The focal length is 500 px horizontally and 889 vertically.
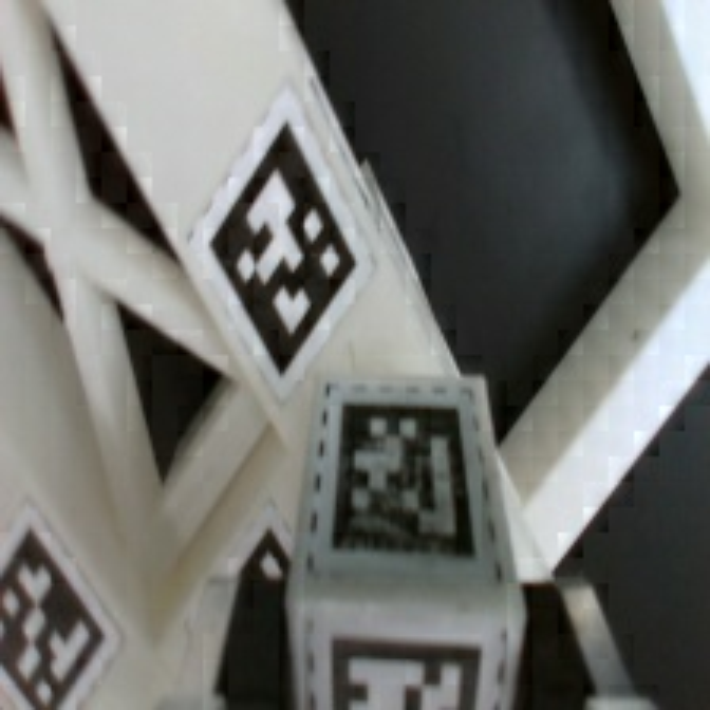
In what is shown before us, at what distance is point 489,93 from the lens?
192mm

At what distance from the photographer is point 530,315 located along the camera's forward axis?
8.28 inches

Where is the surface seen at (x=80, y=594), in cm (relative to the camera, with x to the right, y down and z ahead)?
(-6.4, 3.2, 11.5)

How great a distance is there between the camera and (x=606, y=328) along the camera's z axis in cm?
20.2

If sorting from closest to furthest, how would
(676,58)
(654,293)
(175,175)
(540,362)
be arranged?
(175,175) < (676,58) < (654,293) < (540,362)

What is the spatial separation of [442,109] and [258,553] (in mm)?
123

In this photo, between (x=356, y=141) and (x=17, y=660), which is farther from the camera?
(x=356, y=141)

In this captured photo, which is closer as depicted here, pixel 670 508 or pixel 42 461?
pixel 42 461

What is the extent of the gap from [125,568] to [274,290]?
54 millimetres

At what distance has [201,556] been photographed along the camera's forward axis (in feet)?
0.388

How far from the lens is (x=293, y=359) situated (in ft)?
0.360

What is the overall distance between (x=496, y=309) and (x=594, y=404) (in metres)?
0.043

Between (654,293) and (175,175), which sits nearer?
(175,175)

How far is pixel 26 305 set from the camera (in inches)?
5.07

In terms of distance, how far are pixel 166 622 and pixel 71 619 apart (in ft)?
0.070

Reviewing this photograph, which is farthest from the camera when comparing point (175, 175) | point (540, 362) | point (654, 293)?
point (540, 362)

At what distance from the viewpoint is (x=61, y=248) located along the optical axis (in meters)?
0.111

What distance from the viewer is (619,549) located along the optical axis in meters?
0.235

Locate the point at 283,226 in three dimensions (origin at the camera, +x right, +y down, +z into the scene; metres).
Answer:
(-0.016, -0.015, 0.105)

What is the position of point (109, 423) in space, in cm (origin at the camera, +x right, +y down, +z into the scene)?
(-5.9, 1.0, 11.8)

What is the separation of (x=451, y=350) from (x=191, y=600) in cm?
12.7

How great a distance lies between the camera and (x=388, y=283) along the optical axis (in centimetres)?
10.8

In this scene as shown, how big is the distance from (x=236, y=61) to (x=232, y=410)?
0.044 meters
